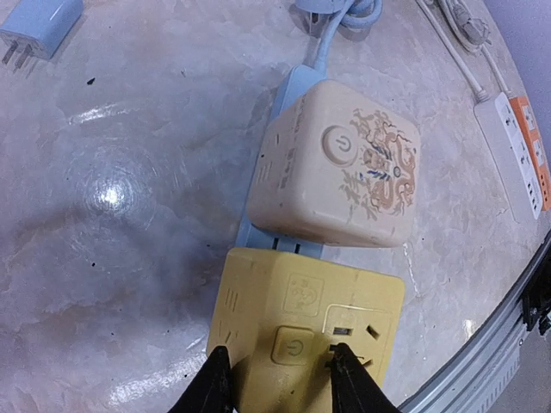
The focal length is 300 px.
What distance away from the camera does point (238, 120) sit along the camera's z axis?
0.182 meters

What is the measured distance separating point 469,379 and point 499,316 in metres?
0.086

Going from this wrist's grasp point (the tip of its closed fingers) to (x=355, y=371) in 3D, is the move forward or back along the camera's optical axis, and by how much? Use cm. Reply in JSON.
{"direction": "back", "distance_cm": 2.0}

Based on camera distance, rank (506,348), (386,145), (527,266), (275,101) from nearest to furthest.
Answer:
(386,145) < (275,101) < (506,348) < (527,266)

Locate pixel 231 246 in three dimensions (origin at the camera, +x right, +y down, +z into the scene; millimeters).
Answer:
(-26, 23, 173)

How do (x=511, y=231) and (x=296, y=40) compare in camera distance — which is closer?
(x=296, y=40)

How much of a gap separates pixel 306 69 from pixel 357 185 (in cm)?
10.1

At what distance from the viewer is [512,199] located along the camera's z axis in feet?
0.968

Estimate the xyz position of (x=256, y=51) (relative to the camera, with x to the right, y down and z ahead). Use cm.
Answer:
(-1.4, -10.7, 19.1)

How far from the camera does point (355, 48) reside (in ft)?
0.736

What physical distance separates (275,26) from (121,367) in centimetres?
24.9

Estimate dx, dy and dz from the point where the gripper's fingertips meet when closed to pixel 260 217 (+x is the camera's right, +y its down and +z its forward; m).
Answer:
(-0.008, -0.046, 0.032)

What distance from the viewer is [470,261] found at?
0.258 metres

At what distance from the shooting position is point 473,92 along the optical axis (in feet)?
0.957

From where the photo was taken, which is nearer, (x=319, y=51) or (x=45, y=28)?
(x=45, y=28)

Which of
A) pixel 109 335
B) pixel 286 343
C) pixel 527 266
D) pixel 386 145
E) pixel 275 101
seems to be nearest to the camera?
pixel 286 343

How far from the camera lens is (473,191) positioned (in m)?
0.268

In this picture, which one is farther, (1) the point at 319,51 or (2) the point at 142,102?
(1) the point at 319,51

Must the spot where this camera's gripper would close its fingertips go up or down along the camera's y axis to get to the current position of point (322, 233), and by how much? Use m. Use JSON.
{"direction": "up", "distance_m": 0.041}

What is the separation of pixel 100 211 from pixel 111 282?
40mm

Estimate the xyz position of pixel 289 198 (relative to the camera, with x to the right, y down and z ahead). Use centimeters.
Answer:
(0.4, -0.3, 10.0)

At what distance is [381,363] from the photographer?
0.104 m

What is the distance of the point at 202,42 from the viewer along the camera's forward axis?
17.7 cm

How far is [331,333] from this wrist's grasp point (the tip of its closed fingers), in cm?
1.9

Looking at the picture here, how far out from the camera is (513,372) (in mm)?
292

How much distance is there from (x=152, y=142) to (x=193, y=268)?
0.246 feet

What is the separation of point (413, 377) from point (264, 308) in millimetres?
217
